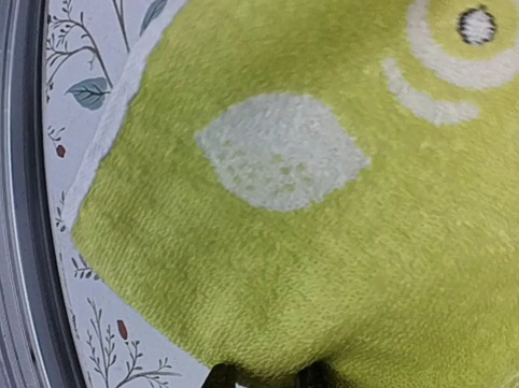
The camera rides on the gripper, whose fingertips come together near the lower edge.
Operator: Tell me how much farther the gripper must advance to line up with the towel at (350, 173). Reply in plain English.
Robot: The along-axis distance from the fingertips to the towel at (350, 173) works out to 1.3 cm.
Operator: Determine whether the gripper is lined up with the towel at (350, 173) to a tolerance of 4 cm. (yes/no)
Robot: no
